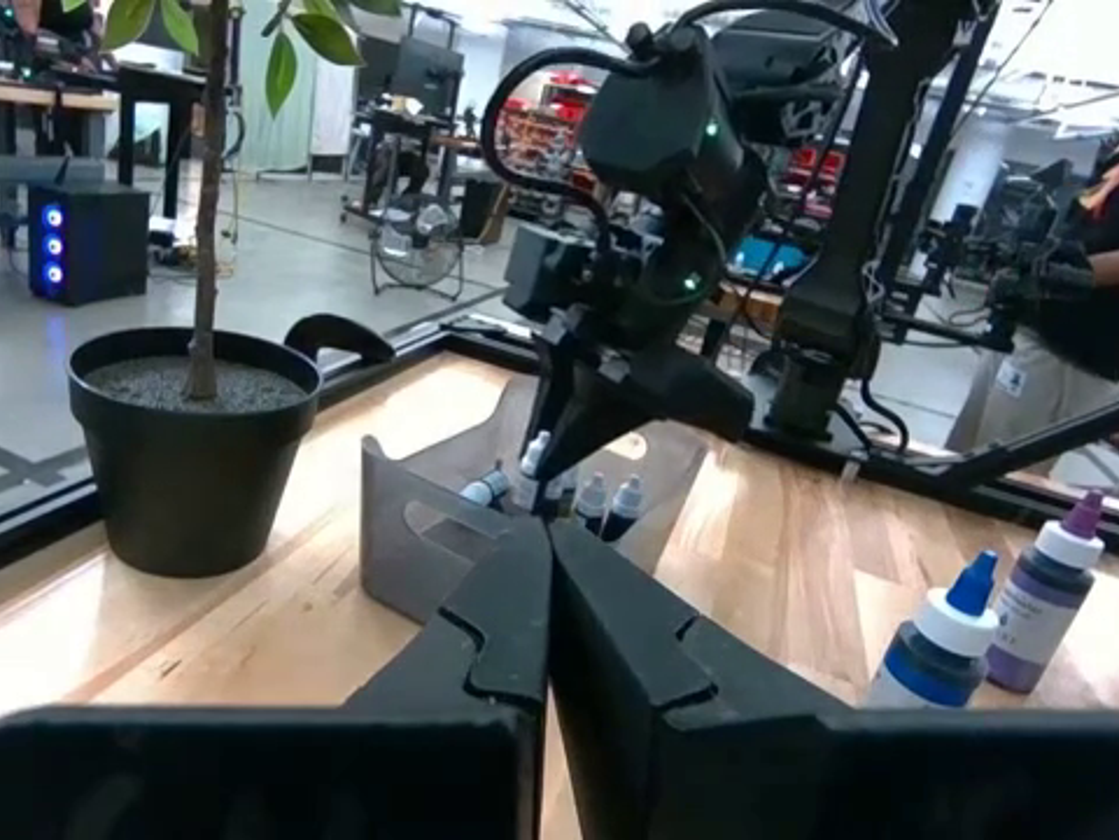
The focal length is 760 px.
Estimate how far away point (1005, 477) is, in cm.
68.4
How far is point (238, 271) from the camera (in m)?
3.451
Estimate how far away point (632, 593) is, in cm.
7.9
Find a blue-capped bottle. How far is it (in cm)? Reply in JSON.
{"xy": [933, 668], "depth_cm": 30.5}
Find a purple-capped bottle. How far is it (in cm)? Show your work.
Pixel: (1047, 586)
Edges: (993, 683), (1100, 494)
Span in pixels = √((1100 - 993)² + (683 - 494)²) = 217 px
Real span ≈ 12.2 cm
Distance = focal length · real span / span in pixels = 760 · 12.2 / 217 = 42.7 cm
